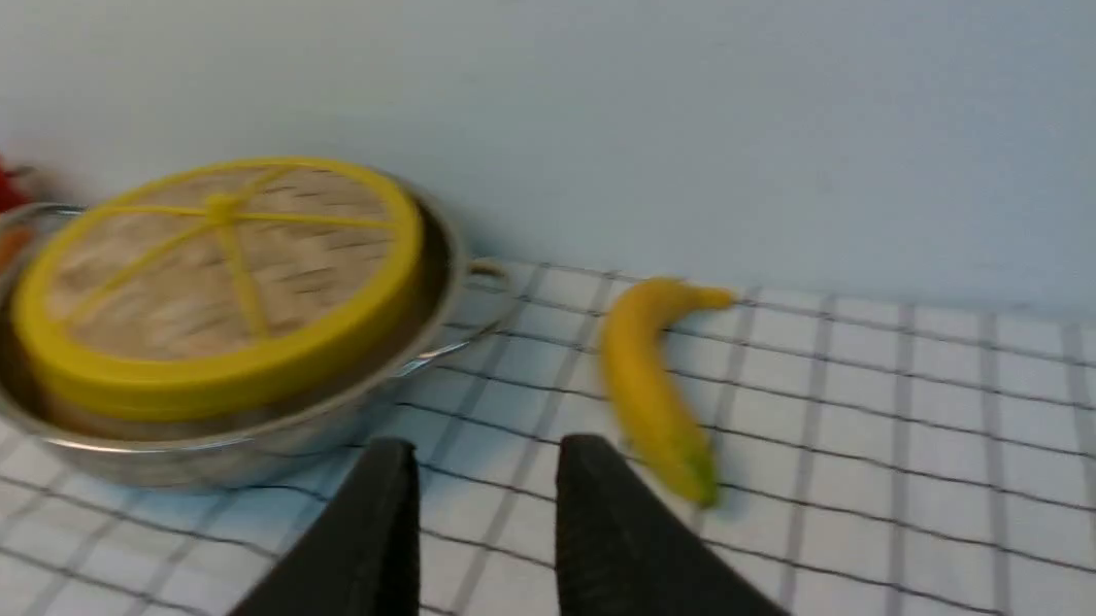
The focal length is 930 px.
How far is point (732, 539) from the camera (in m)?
0.464
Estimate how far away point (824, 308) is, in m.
0.609
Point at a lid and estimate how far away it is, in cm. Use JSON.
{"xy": [209, 293], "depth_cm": 49.1}
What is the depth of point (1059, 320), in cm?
58.4
